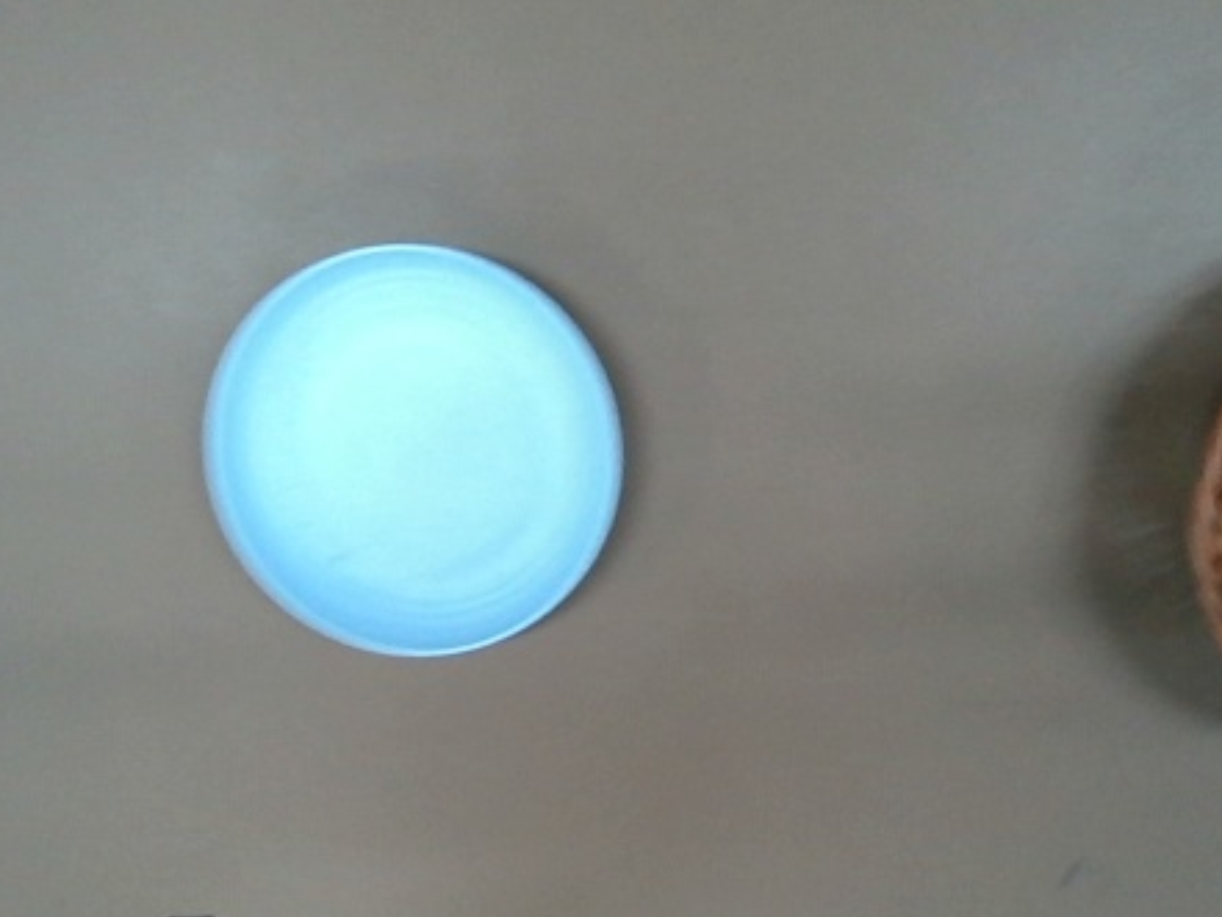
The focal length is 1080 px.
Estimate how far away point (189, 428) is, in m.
0.543
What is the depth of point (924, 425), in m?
0.526
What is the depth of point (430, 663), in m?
0.570
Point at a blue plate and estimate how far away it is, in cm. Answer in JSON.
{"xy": [414, 422], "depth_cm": 53.2}
